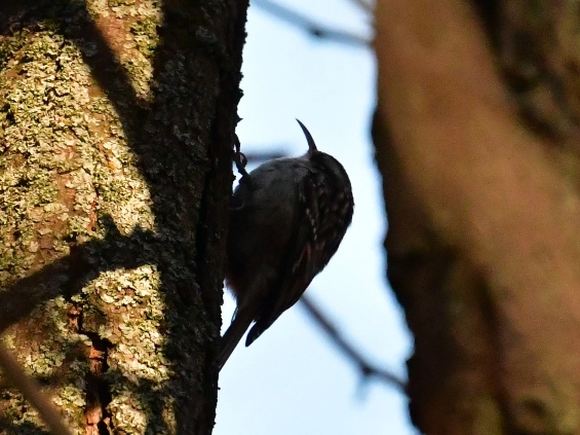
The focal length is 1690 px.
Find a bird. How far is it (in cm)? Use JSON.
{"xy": [282, 237], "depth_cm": 75.0}
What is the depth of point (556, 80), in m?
0.371
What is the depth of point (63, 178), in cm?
51.5
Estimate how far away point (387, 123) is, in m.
0.369
